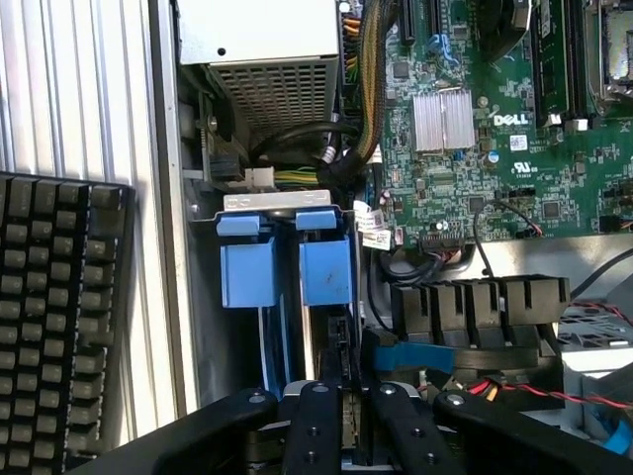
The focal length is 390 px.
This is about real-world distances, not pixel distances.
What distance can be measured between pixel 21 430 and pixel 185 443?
30.5 centimetres

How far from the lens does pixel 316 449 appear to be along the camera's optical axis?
7.8 cm

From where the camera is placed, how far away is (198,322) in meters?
0.158

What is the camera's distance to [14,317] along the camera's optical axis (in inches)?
11.47

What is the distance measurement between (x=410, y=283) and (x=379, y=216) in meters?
0.050

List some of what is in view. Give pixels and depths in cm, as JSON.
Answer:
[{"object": "disk", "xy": [346, 346], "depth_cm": 17.0}, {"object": "black keyboard", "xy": [60, 317], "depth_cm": 28.8}]

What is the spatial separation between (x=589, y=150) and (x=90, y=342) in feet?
1.371

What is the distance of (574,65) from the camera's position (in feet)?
0.963

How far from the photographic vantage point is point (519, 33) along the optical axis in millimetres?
237

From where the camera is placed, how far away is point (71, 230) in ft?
0.954

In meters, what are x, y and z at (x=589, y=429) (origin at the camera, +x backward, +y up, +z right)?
(-0.215, -0.105, 0.153)

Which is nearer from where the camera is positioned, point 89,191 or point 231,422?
point 231,422

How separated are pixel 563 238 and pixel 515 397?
158mm

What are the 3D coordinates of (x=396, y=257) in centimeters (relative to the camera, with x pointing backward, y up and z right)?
(-30.6, -1.2, 6.3)

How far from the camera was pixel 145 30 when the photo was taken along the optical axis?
32.2cm

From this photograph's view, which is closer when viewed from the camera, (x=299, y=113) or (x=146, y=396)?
(x=299, y=113)

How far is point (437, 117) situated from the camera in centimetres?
29.1
